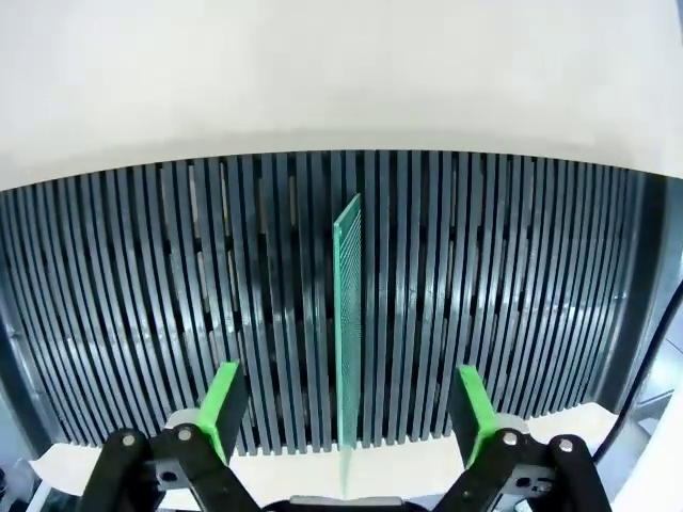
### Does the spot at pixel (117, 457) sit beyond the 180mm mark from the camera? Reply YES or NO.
NO

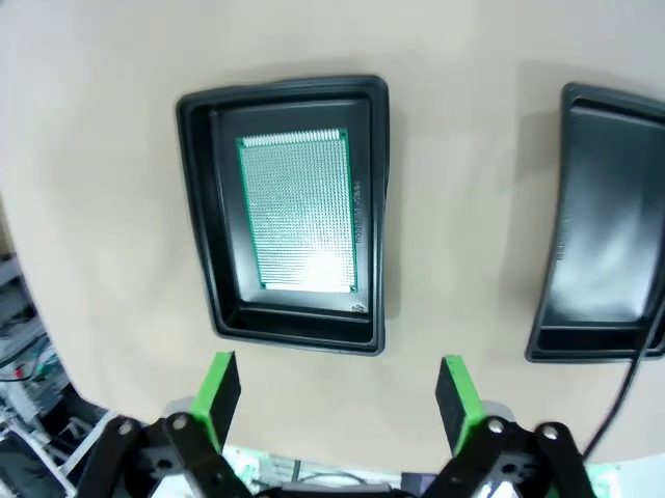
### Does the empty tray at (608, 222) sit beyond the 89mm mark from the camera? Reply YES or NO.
YES

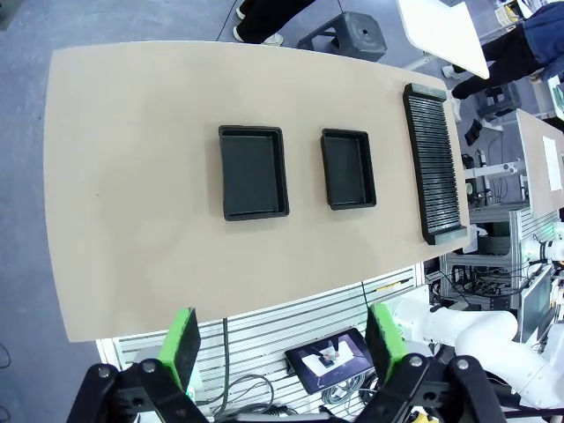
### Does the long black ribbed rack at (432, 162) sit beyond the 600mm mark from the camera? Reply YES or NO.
YES

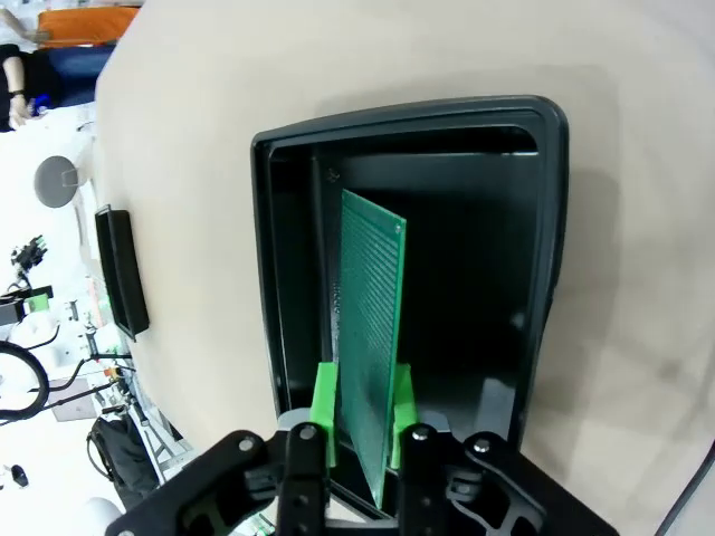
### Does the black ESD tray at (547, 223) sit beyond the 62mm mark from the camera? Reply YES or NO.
YES

